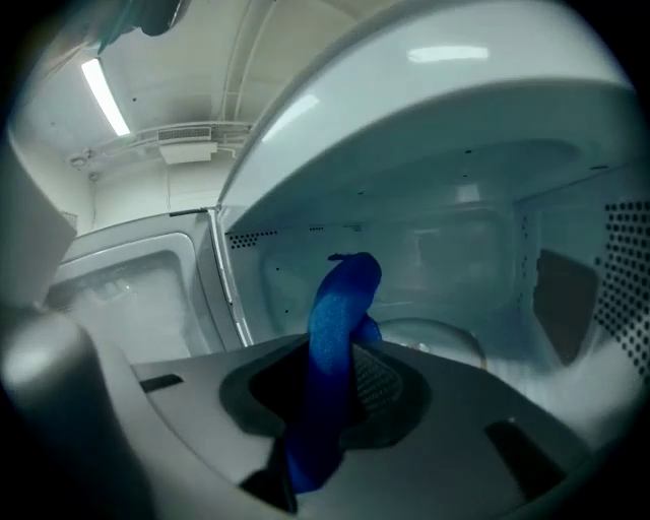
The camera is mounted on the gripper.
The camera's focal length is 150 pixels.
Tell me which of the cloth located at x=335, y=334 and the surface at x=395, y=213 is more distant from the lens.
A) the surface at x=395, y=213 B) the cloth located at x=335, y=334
A
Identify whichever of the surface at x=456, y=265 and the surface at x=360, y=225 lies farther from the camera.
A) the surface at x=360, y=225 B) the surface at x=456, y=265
A
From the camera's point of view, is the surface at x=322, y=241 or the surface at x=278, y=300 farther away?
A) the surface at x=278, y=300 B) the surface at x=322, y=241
B
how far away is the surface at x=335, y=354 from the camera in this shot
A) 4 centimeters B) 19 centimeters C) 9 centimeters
C
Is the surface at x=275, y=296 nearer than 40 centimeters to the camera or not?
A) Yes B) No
A
